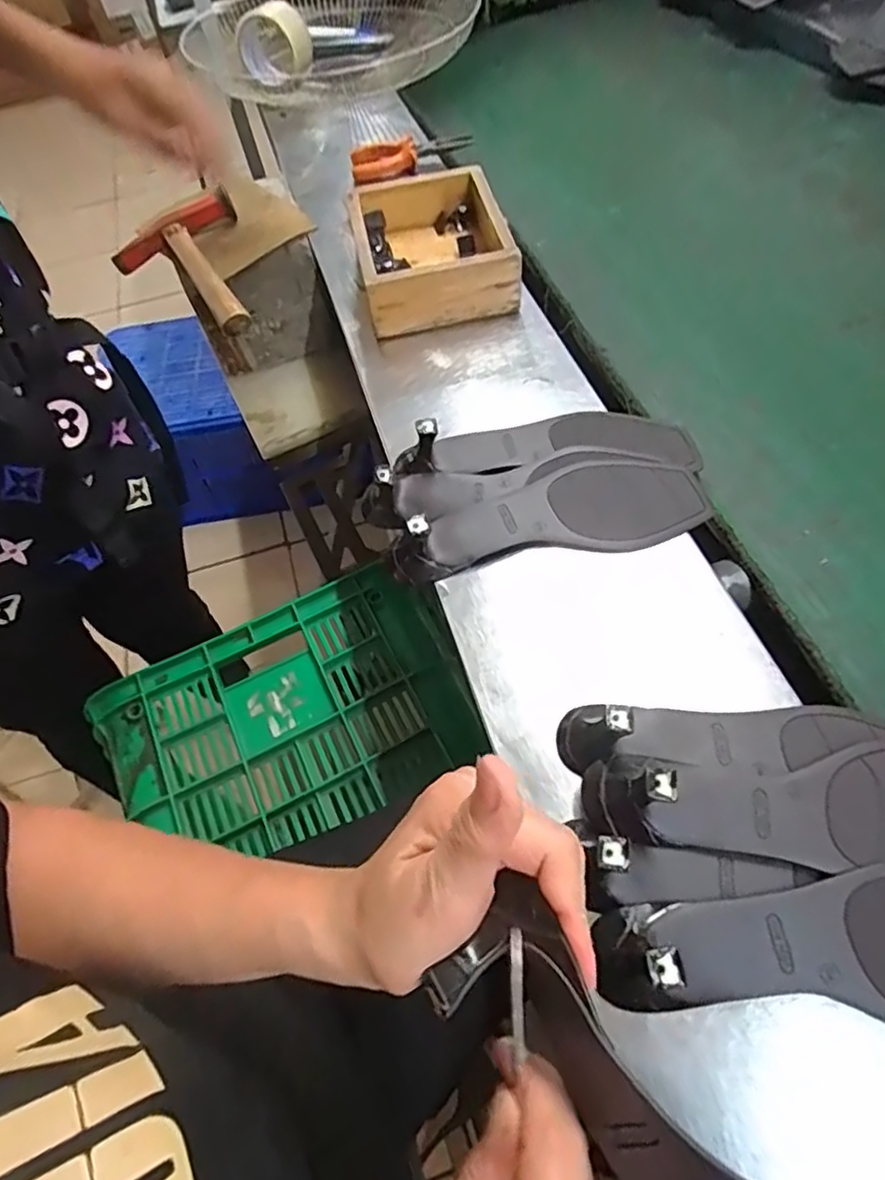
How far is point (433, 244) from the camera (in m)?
0.643
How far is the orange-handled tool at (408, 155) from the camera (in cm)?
82.1
